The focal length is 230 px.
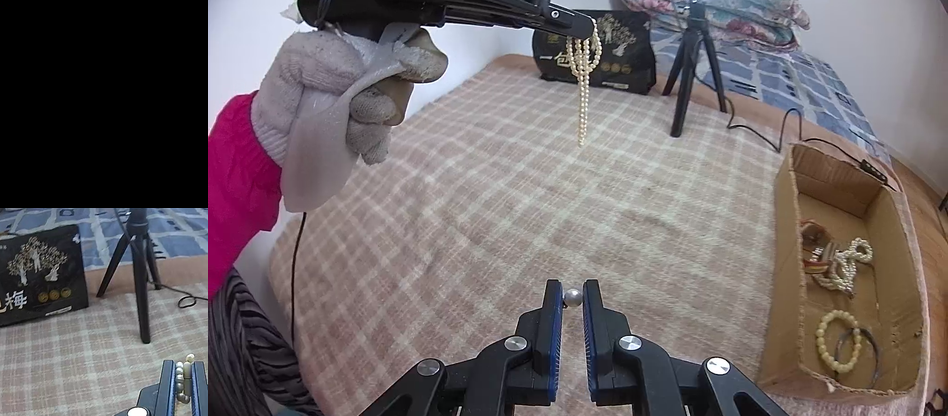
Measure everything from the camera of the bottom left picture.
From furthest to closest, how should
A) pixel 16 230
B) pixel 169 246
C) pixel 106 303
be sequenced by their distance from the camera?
pixel 16 230 → pixel 169 246 → pixel 106 303

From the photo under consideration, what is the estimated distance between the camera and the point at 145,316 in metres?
0.353

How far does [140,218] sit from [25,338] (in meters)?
0.261

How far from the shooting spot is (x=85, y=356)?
0.345 m

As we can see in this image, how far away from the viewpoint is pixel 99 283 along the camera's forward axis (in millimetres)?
470

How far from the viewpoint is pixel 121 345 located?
0.354 m

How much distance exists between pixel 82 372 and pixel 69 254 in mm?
177

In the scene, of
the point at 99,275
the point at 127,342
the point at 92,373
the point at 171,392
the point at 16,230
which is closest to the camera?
the point at 171,392

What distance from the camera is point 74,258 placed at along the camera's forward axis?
365 millimetres

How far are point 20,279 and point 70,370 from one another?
0.163 metres

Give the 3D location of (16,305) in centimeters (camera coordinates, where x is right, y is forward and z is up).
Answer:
(-15.0, 38.0, 0.9)

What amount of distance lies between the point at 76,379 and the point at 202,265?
0.375 meters

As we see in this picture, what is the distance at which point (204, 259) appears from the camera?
0.511m

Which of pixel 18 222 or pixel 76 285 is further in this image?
pixel 18 222

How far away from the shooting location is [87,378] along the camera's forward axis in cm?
31.8

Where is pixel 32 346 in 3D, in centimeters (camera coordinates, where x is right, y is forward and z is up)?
(-12.0, 37.0, -5.4)

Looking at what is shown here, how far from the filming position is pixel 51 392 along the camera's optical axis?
1.003 ft

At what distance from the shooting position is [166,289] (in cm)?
44.0

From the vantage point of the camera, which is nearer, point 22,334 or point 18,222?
point 22,334

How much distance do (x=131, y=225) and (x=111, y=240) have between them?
0.347 metres

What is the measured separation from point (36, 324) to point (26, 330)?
0.022m

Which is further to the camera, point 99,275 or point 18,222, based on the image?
point 18,222

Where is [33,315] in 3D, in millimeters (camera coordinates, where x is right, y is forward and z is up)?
(-125, 397, -6)
